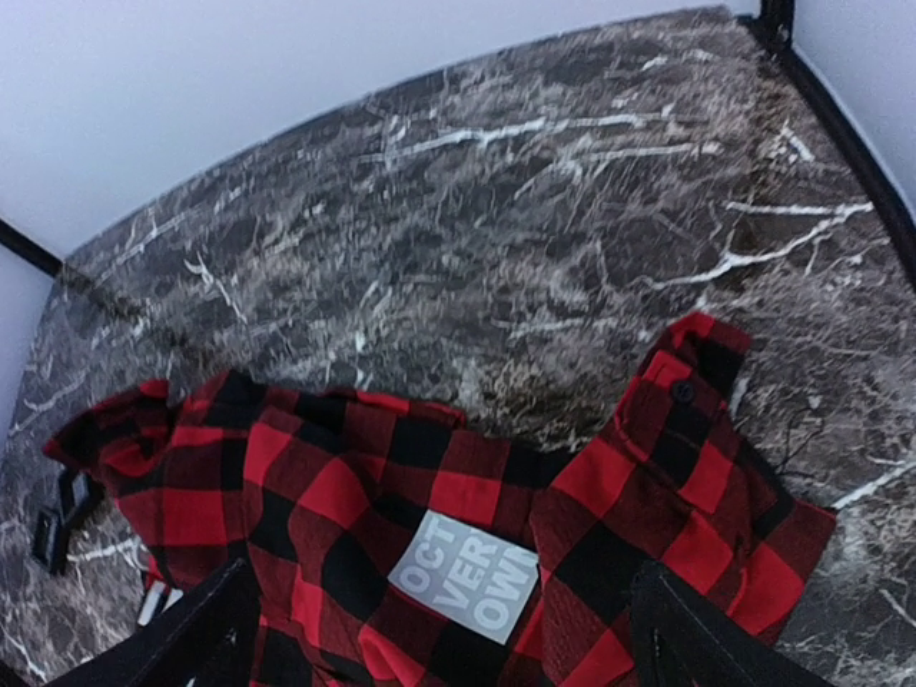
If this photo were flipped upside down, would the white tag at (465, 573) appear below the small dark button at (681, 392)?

No.

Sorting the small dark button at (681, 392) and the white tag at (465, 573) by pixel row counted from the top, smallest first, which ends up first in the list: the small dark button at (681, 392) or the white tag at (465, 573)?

The small dark button.

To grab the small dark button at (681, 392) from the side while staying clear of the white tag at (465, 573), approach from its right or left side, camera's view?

Right.

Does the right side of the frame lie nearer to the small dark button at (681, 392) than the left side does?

Yes.

